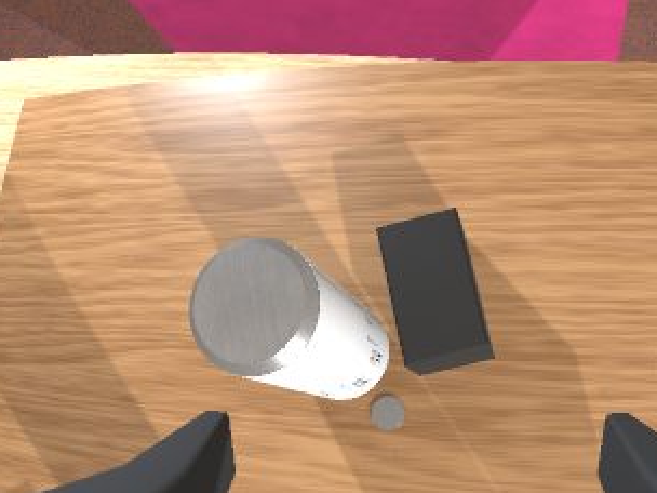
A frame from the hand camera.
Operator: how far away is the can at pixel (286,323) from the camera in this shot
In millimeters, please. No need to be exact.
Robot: approx. 245 mm
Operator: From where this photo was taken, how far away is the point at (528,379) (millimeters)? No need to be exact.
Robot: approx. 342 mm
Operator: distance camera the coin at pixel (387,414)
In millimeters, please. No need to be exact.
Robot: approx. 357 mm
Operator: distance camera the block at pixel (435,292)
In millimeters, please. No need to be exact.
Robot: approx. 321 mm
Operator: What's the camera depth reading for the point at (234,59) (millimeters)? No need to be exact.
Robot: approx. 455 mm
